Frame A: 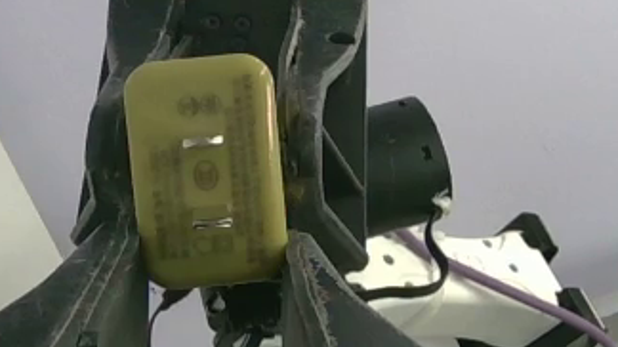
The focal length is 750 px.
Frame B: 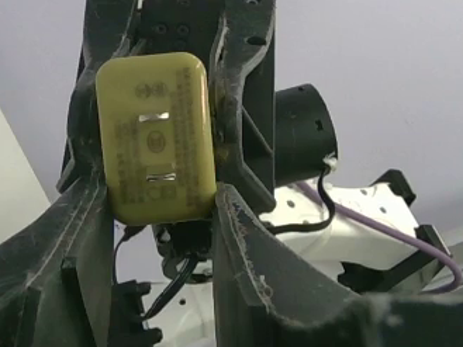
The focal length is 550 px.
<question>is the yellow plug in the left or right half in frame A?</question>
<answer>left</answer>
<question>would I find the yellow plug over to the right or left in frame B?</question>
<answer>left</answer>
